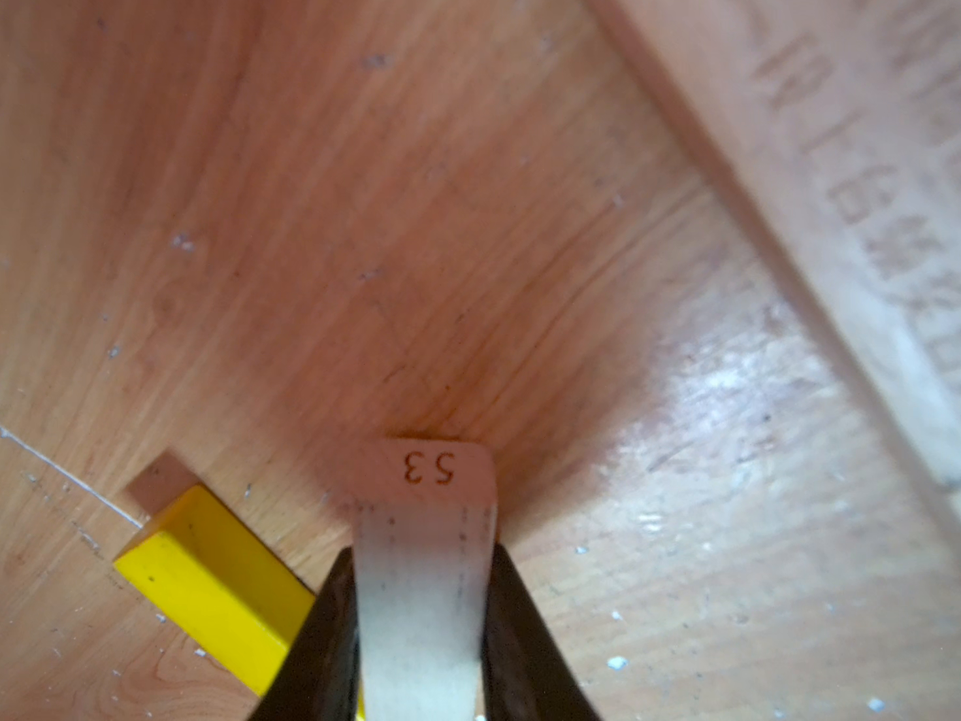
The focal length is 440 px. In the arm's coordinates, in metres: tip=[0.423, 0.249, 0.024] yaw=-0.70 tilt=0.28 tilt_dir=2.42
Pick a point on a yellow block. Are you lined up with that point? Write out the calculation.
Yellow block: pixel (196, 561)
Going straight down, the gripper lands at: (428, 570)
Error right in the picture ≈ -0.054 m
Error up in the picture ≈ -0.006 m, ignoring height (the point only appears above the landing spot because of the viewpoint)
Picture right, in the arm's axes = (cos(yaw), sin(yaw)) = (cos(-0.70), sin(-0.70)) = (0.765, -0.644)
Picture up, in the arm's axes = (-sin(yaw), cos(yaw)) = (0.644, 0.765)
Move = error right × picture right + error up × picture up = -0.054 × (0.765, -0.644) + (-0.006) × (0.644, 0.765) = (-0.045, 0.030) m
Target = tip + move = (0.423, 0.249) + (-0.045, 0.030) = (0.378, 0.279) m
Distance to move = √((-0.045)² + 0.030²) = 0.054 m
Lined up (within 0.02 m)? 0.054 ≥ 0.02, so no
